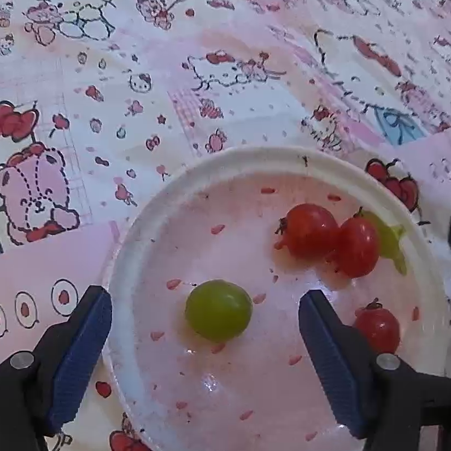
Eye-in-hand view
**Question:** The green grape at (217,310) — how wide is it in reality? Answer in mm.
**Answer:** roughly 33 mm

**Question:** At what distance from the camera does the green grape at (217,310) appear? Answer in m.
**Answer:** roughly 0.156 m

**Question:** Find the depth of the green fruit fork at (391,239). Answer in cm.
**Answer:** roughly 19.5 cm

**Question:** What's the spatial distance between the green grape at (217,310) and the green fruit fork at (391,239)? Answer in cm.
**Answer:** roughly 12.5 cm

